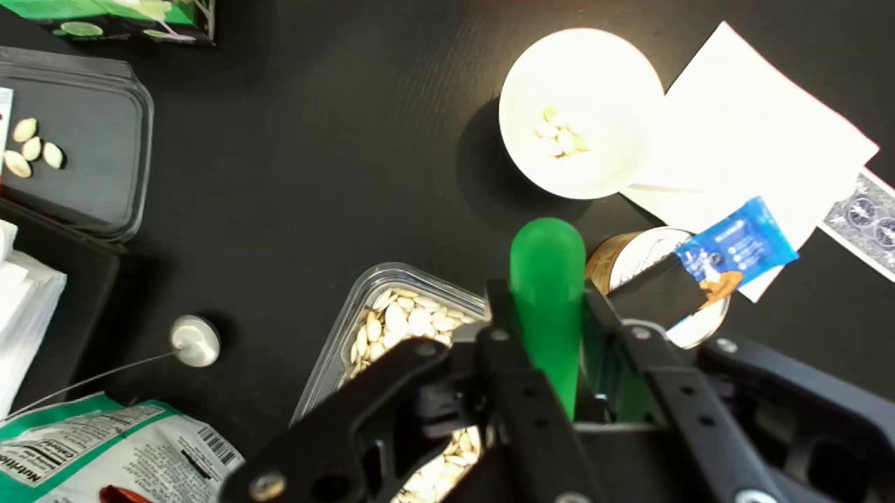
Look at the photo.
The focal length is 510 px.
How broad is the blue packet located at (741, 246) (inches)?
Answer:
Probably around 1.7 inches.
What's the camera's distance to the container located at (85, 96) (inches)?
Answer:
Looks like 15.2 inches.
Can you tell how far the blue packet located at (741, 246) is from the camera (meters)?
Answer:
It's roughly 0.342 meters from the lens.
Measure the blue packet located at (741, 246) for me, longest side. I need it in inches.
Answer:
Probably 2.5 inches.
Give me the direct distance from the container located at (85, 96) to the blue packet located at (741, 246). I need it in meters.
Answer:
Approximately 0.485 meters.
